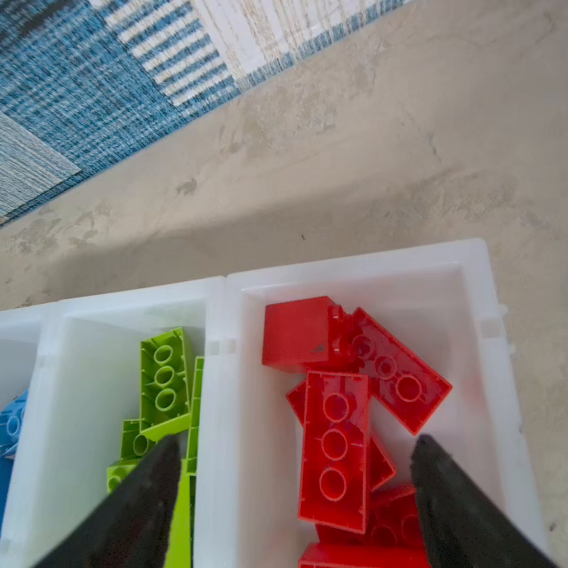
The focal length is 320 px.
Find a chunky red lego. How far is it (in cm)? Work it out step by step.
Pixel: (335, 427)
Opposite edges: (302, 450), (367, 453)
Size in pixels = sqrt((367 - 302)^2 + (453 - 450)^2) = 65 px
Actual size ≈ 3.1 cm
Depth = focal length * actual size / size in pixels = 320 * 3.1 / 65 = 15.3 cm
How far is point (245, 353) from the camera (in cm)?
15.3
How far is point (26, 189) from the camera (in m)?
0.386
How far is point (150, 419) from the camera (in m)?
0.201
